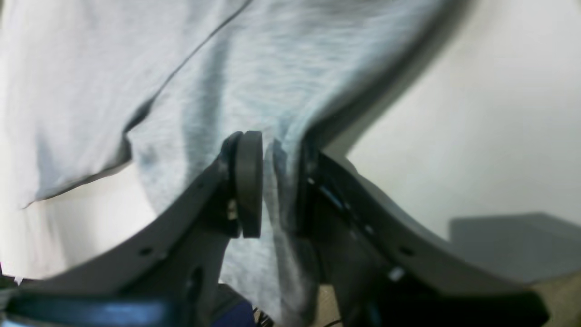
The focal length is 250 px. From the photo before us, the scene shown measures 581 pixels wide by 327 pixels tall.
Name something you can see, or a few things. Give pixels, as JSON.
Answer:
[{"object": "T-shirt", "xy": [254, 68]}]

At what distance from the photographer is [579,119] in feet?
0.236

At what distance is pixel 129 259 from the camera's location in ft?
0.175
